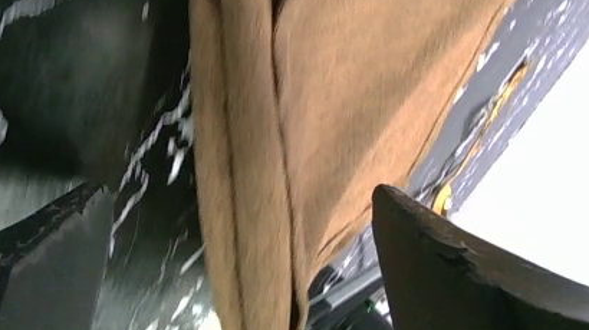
Is the olive-brown soft cloth napkin at column 346, row 9 leftward or rightward of the gripper? Answer: right
In the direction the fingers point, how far is the olive-brown soft cloth napkin at column 346, row 9 ahead of the jaws, in mm? Just the number. Answer: 52
